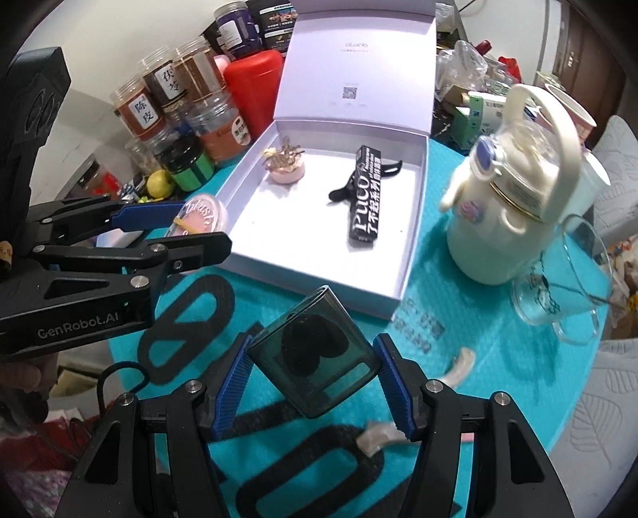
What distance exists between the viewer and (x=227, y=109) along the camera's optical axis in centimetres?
29.9

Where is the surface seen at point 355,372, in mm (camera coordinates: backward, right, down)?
(-107, 19, 47)

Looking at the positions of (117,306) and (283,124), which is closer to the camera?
(117,306)

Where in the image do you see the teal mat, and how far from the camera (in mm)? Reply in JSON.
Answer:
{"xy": [459, 319], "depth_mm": 216}

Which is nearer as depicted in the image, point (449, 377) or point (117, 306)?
point (117, 306)

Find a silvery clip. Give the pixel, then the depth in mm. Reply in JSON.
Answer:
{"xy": [459, 365], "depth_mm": 172}

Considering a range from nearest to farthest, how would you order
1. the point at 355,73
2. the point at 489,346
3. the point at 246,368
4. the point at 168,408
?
the point at 168,408
the point at 246,368
the point at 489,346
the point at 355,73

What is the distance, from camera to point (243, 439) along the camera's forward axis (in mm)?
200

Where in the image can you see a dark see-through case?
(313, 351)

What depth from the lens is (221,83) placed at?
273mm

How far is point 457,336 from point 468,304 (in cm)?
3.7

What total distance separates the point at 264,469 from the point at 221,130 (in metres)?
0.445

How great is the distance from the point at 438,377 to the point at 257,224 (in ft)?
0.886

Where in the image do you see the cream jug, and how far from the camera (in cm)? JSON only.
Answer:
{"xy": [514, 207], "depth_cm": 12.7}

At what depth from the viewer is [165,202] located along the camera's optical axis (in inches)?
5.55

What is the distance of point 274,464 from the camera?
18.5 cm

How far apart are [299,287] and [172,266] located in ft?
0.489

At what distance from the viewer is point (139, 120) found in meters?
0.265

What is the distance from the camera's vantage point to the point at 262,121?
34.4 cm

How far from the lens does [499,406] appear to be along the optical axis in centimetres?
5.6

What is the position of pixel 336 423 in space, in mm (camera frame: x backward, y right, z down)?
(-196, 21, 141)
